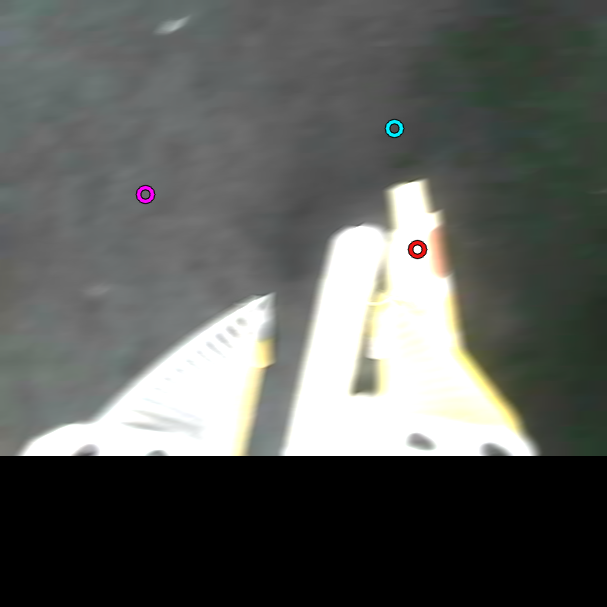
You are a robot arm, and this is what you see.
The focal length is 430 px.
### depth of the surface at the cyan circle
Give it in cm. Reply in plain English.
The distance between the camera and the surface at the cyan circle comes out to 14.3 centimeters.

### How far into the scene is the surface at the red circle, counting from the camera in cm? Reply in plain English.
From the viewpoint of this photo, the surface at the red circle is 14.3 centimeters away.

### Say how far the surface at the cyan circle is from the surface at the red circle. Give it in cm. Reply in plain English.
As the crow flies, the surface at the cyan circle to the surface at the red circle is 4.1 centimeters.

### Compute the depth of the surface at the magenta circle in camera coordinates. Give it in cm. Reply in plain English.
In this image, the depth of the surface at the magenta circle is roughly 15.1 centimeters.

